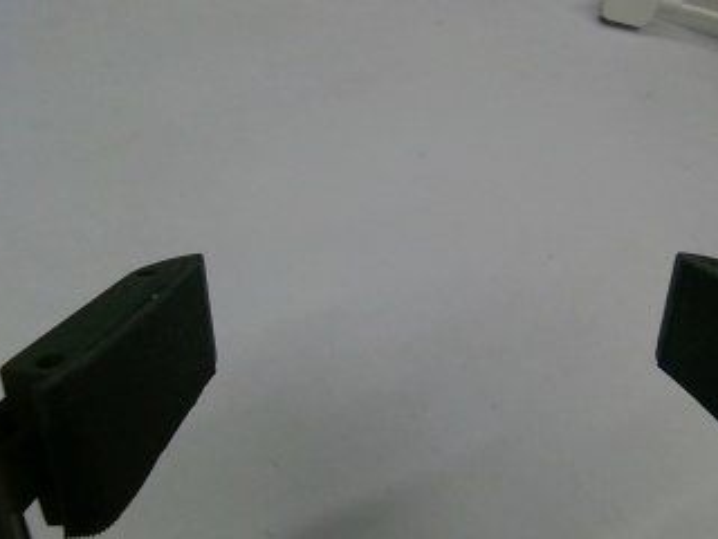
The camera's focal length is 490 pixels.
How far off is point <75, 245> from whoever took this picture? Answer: 189 mm
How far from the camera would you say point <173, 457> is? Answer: 145 mm
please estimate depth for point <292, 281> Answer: 184 mm
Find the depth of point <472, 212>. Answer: 211 mm
